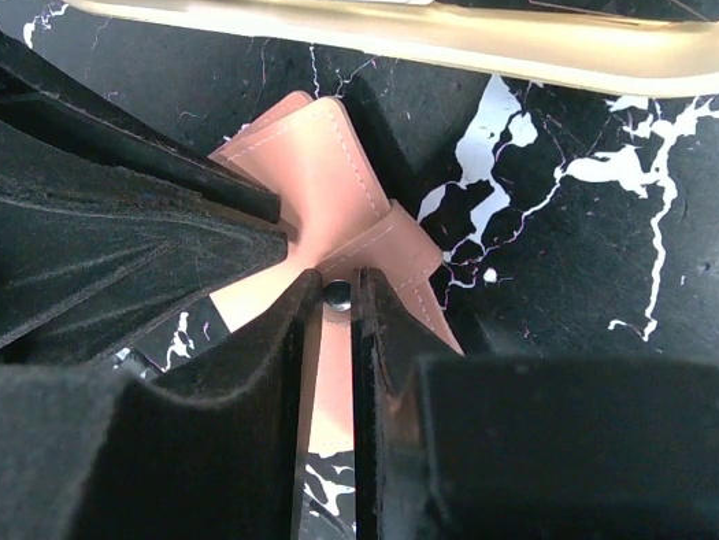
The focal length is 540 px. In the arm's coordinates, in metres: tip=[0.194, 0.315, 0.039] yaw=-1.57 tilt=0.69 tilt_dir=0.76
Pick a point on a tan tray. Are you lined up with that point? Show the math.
Tan tray: at (621, 56)
Spot straight below the gripper: (338, 274)
Offset right in the picture ≈ 0.062 m
Offset up in the picture ≈ 0.063 m
Picture right, in the arm's axes = (cos(yaw), sin(yaw)) = (cos(-1.57), sin(-1.57)) = (0.001, -1.000)
Picture up, in the arm's axes = (-sin(yaw), cos(yaw)) = (1.000, 0.001)
Move = offset right * picture right + offset up * picture up = 0.062 * (0.001, -1.000) + 0.063 * (1.000, 0.001) = (0.063, -0.062) m
New position = tip + move = (0.194, 0.315) + (0.063, -0.062) = (0.257, 0.253) m
Length of the move = sqrt(0.063^2 + (-0.062)^2) = 0.088 m
Lined up (within 0.02 m)? 0.088 >= 0.02, so no
